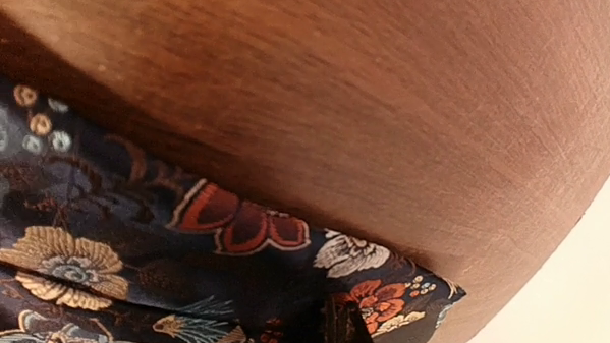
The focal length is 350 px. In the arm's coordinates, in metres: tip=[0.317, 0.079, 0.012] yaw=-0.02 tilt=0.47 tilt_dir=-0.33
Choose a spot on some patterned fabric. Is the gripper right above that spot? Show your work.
Patterned fabric: pixel (139, 270)
Where the gripper would land: (329, 303)
Error right in the image ≈ -0.039 m
Error up in the image ≈ 0.047 m
Image right, in the arm's axes = (cos(yaw), sin(yaw)) = (cos(-0.02), sin(-0.02)) = (1.000, -0.020)
Image up, in the arm's axes = (-sin(yaw), cos(yaw)) = (0.020, 1.000)
Move = error right · image right + error up · image up = -0.039 · (1.000, -0.020) + 0.047 · (0.020, 1.000) = (-0.038, 0.048) m
Target = tip + move = (0.317, 0.079) + (-0.038, 0.048) = (0.279, 0.127) m
Distance to move = √((-0.038)² + 0.048²) = 0.061 m
Lined up (within 0.02 m)? 0.061 ≥ 0.02, so no
